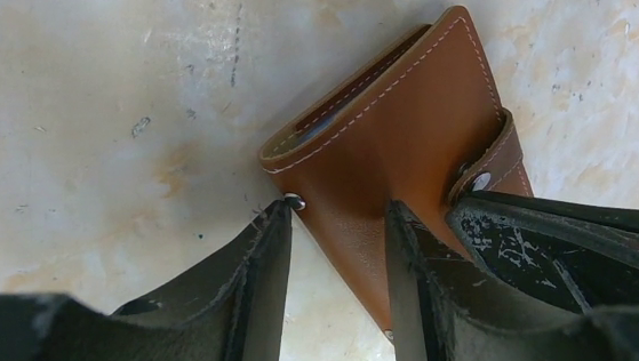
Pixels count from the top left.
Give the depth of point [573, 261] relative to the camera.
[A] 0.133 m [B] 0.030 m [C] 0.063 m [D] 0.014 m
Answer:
[A]
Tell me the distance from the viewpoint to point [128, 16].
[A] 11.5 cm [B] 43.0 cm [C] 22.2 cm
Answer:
[A]
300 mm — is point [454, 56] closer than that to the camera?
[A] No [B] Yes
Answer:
[B]
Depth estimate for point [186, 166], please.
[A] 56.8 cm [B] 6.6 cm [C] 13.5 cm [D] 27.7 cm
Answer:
[C]
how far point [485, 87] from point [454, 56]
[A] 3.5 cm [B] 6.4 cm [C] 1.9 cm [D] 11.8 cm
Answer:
[C]
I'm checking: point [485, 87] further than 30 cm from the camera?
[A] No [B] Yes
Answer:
[A]
